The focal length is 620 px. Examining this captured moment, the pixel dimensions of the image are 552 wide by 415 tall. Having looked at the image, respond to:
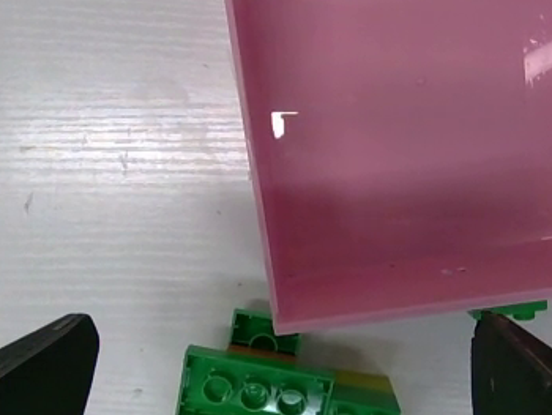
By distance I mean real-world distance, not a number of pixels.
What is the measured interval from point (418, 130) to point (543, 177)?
0.061 meters

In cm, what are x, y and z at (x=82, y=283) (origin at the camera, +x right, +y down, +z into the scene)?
(-9.3, 3.7, 29.7)

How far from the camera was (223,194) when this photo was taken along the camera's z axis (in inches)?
11.43

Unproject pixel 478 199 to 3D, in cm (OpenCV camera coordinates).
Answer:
(9.3, -0.3, 28.3)

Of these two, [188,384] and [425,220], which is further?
[425,220]

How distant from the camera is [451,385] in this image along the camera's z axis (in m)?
0.295

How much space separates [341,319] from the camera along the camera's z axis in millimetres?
216

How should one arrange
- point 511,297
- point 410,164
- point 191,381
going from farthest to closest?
point 410,164 > point 191,381 > point 511,297

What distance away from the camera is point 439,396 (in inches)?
11.63

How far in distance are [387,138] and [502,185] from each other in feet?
0.187

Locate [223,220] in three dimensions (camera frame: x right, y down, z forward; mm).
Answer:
(-25, 6, 291)

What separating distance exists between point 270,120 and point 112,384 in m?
0.150

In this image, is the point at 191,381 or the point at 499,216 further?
the point at 499,216

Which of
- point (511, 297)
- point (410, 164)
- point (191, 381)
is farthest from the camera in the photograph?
point (410, 164)

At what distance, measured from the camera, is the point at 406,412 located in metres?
0.297

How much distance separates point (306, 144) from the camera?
0.932ft

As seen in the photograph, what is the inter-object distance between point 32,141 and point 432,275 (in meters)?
0.191

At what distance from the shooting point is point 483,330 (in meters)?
0.134

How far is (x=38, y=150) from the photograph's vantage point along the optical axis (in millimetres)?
292

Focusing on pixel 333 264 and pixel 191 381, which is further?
pixel 333 264

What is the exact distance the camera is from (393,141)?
0.282 metres

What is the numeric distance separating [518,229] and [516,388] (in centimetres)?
18.9

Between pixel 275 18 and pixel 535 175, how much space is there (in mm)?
136
